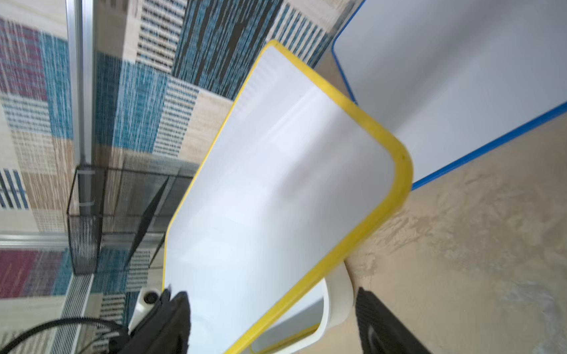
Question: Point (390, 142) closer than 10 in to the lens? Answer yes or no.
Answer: Yes.

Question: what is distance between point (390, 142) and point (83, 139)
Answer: Around 22.1 in.

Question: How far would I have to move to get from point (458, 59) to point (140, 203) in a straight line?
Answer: Around 31.9 in.

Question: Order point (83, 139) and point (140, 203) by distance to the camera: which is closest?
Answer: Point (83, 139).

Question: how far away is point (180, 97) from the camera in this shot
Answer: Around 19.1 in.

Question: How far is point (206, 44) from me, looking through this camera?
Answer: Around 16.7 in.

